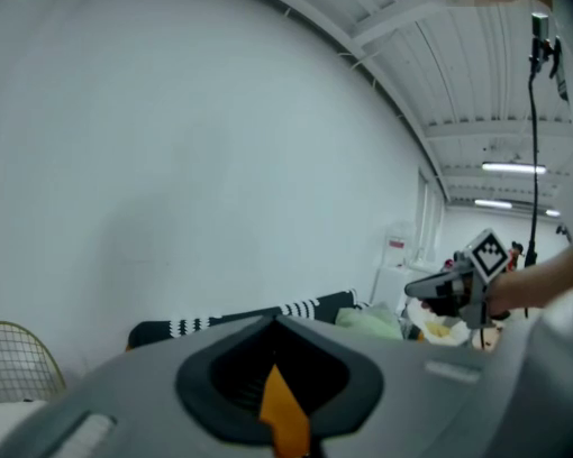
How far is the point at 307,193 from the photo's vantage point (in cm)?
120.9

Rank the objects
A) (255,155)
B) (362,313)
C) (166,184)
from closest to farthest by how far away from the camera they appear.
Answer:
(166,184)
(255,155)
(362,313)

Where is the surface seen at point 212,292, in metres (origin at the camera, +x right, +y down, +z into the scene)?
(-0.419, 0.368, 0.880)

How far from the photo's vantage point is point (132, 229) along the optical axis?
60.0 cm

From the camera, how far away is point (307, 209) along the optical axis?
1.223 m

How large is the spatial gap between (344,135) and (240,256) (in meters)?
1.350

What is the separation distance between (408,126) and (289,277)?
3.167 m

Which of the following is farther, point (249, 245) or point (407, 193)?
point (407, 193)

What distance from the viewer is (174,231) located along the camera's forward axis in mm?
731

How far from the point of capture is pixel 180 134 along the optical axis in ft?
2.229

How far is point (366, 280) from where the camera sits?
192.3 centimetres

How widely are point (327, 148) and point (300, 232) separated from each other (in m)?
0.710

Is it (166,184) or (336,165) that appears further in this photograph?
(336,165)

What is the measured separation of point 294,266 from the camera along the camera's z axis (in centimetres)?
121.9

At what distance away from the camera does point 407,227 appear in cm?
188.8

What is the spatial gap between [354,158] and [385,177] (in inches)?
28.48

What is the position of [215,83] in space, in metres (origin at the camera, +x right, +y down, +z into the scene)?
(-0.375, -0.825, 0.731)

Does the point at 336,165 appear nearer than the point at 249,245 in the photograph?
No

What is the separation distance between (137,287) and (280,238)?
0.879 meters

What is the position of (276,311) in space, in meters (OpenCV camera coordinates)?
(-0.060, 0.593, 1.138)

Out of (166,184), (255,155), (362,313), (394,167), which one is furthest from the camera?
(394,167)

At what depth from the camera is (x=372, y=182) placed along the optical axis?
173.5 centimetres

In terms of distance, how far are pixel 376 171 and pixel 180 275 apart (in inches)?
81.82
